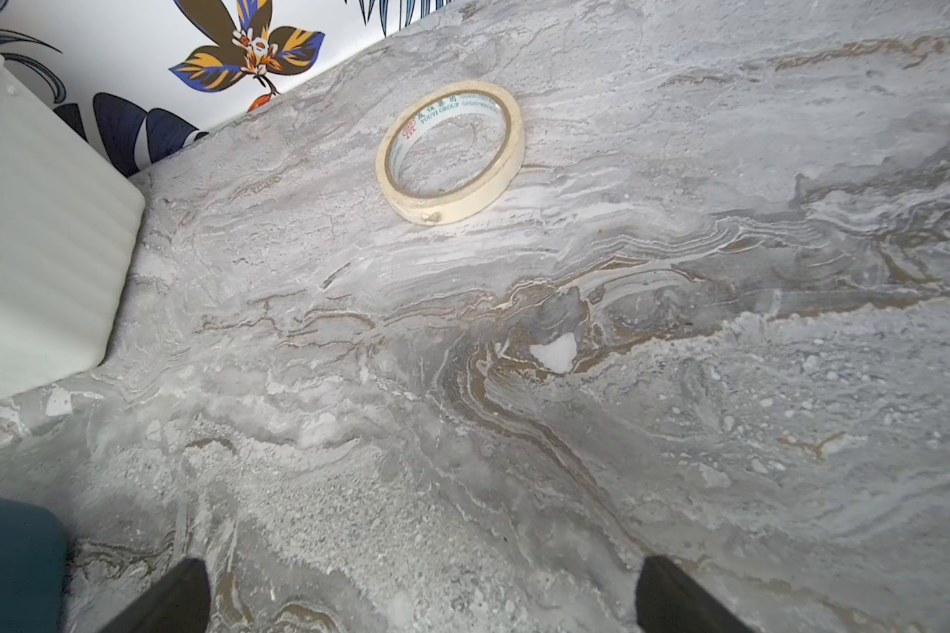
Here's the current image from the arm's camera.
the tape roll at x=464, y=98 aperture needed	9.5 centimeters
